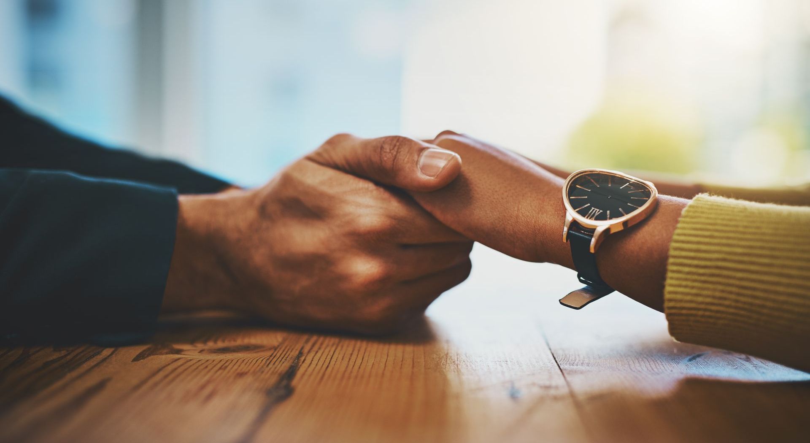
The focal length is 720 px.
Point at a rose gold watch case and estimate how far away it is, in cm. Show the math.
Pixel: (611, 222)
Endpoints: (565, 217), (657, 200)
Size in pixels = sqrt((657 - 565)^2 + (217 - 200)^2) = 94 px
True size ≈ 3.9 cm
Distance from the camera = focal length * true size / size in pixels = 720 * 3.9 / 94 = 29.9 cm
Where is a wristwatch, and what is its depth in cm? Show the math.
Pixel: (600, 220)
Endpoints: (569, 307), (616, 172)
Size in pixels = sqrt((616 - 569)^2 + (307 - 172)^2) = 143 px
True size ≈ 6.1 cm
Distance from the camera = focal length * true size / size in pixels = 720 * 6.1 / 143 = 30.7 cm
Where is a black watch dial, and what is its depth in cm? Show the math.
Pixel: (606, 195)
Endpoints: (568, 195), (649, 196)
Size in pixels = sqrt((649 - 568)^2 + (196 - 195)^2) = 81 px
True size ≈ 3.6 cm
Distance from the camera = focal length * true size / size in pixels = 720 * 3.6 / 81 = 32.0 cm
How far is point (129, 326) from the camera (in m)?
0.340
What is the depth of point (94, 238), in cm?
33.5
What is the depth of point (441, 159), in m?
0.333
